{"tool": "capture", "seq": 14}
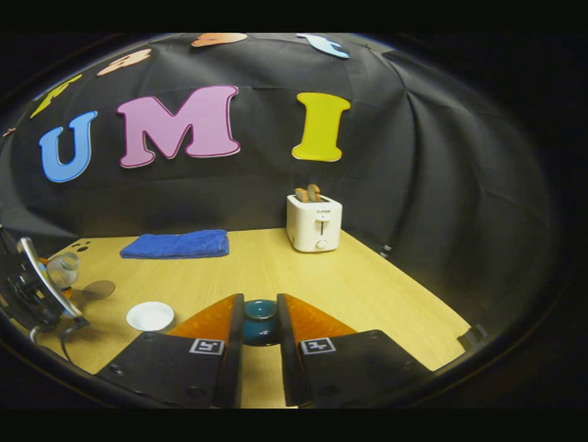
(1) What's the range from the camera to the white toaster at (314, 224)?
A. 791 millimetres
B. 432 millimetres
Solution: B. 432 millimetres
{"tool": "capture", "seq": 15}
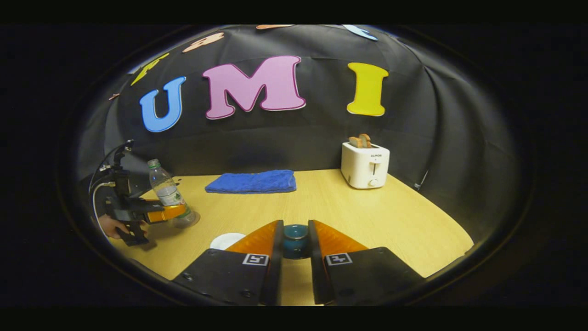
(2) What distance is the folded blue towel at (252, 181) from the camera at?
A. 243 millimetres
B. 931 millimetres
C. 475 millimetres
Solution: C. 475 millimetres
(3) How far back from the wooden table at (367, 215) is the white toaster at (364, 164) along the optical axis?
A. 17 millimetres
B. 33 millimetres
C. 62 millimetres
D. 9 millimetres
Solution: C. 62 millimetres
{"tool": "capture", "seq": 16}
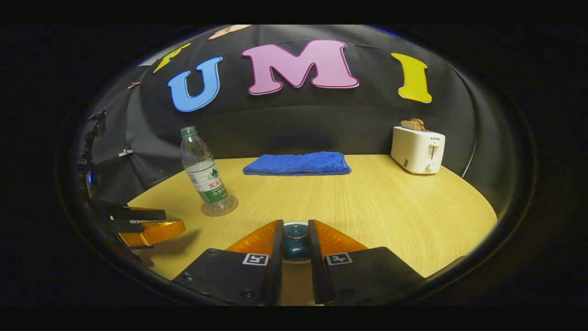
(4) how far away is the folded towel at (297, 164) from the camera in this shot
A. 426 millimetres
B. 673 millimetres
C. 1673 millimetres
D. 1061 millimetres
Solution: A. 426 millimetres
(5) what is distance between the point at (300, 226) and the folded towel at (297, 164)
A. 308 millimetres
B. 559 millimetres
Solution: A. 308 millimetres
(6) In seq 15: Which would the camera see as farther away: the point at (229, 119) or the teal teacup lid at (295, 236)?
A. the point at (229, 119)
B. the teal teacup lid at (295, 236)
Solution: A. the point at (229, 119)
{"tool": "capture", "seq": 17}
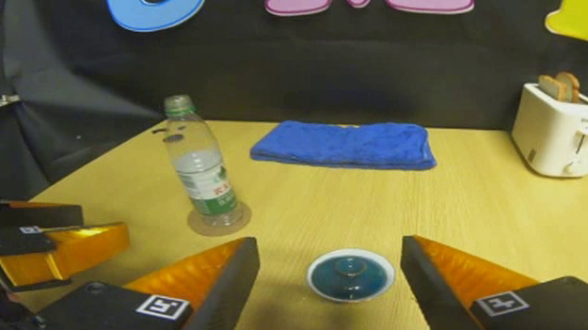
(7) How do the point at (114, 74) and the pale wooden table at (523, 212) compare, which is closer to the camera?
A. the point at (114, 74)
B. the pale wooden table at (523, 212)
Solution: B. the pale wooden table at (523, 212)
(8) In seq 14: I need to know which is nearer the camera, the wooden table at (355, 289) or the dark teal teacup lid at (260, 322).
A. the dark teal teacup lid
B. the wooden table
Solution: A. the dark teal teacup lid
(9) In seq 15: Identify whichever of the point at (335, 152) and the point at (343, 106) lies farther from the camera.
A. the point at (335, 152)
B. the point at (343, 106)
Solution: A. the point at (335, 152)
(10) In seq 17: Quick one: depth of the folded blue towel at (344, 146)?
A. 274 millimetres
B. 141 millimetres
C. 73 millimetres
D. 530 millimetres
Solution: D. 530 millimetres
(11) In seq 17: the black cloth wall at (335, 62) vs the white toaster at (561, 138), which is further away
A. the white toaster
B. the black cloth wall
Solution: B. the black cloth wall
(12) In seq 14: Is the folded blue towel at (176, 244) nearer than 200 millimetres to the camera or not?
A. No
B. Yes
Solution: A. No
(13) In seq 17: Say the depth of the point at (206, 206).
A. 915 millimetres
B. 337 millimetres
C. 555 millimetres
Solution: B. 337 millimetres
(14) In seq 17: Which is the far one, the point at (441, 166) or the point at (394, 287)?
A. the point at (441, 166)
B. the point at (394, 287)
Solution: A. the point at (441, 166)
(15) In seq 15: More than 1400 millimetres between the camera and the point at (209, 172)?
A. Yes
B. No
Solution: B. No
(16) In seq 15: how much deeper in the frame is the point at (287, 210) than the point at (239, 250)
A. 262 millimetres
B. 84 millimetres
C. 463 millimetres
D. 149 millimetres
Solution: A. 262 millimetres
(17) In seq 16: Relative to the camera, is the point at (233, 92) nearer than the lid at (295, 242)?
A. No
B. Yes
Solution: A. No
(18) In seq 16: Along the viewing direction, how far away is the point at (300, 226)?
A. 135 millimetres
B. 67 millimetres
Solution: A. 135 millimetres
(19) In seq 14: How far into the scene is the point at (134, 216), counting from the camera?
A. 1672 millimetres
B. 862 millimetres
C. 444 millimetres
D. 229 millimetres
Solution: C. 444 millimetres
